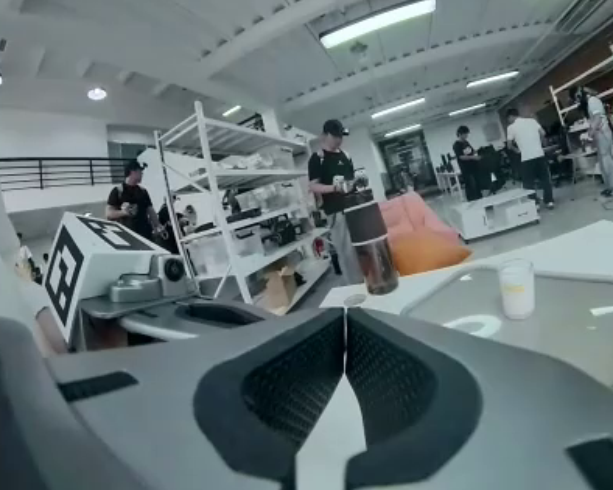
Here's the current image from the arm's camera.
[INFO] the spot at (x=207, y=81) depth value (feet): 7
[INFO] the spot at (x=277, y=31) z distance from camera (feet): 6
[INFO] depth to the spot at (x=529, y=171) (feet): 7
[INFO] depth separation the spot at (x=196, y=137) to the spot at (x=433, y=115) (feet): 6
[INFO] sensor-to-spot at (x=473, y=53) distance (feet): 8
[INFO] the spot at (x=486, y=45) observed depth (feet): 7
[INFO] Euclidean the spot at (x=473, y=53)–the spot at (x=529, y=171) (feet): 8
